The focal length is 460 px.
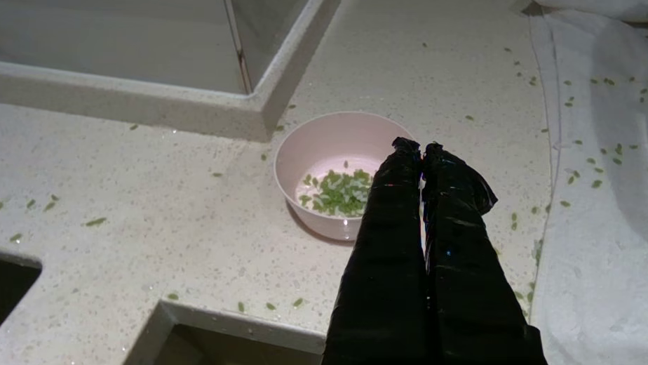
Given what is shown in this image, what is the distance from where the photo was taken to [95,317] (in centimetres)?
34.2

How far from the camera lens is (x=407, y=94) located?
48.9 cm

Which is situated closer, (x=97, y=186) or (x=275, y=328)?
(x=275, y=328)

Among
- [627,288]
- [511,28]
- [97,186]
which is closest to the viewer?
[627,288]

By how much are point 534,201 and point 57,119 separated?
1.520 ft

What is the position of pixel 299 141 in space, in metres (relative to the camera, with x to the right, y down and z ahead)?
(-0.019, -0.034, 0.399)

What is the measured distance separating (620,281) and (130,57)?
0.449 m

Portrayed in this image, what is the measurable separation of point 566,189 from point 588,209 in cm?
2.5

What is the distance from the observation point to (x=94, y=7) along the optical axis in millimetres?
408

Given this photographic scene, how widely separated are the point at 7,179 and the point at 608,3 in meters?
0.678

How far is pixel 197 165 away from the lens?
1.430ft

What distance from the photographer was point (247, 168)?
0.429 metres

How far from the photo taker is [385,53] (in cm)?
54.2

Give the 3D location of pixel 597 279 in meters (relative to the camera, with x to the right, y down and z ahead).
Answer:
(0.205, 0.072, 0.324)

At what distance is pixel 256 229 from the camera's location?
0.384 m

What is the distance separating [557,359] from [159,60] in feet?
1.310

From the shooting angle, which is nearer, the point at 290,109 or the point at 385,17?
the point at 290,109

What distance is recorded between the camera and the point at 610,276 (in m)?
0.324

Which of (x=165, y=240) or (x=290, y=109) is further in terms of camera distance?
(x=290, y=109)

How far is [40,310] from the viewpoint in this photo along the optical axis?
349 millimetres

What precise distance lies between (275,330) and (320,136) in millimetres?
167

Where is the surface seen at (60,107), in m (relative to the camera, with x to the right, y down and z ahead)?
(-0.260, -0.074, 0.492)

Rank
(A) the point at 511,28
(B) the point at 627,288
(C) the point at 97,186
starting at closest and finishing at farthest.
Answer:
(B) the point at 627,288
(C) the point at 97,186
(A) the point at 511,28
